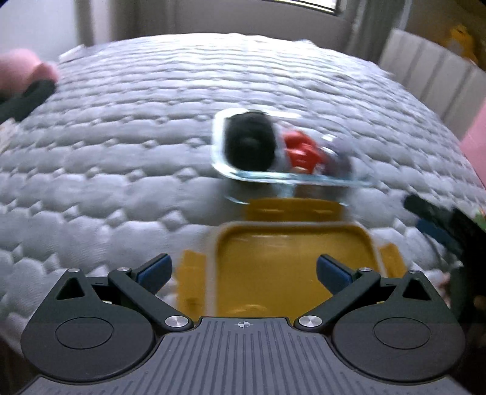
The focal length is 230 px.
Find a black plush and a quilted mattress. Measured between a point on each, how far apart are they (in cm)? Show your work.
Black plush: pixel (250, 144), depth ≈ 23.0 cm
Quilted mattress: pixel (108, 180), depth ≈ 25.5 cm
Difference in the image plane ≈ 18.3 cm
Depth difference = 25.5 − 23.0 = 2.5 cm
Total distance = √(difference in the image plane² + depth difference²) = √(18.3² + 2.5²) = 18.5 cm
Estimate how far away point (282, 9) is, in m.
1.420
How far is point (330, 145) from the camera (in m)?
0.253
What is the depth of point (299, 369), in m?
0.042
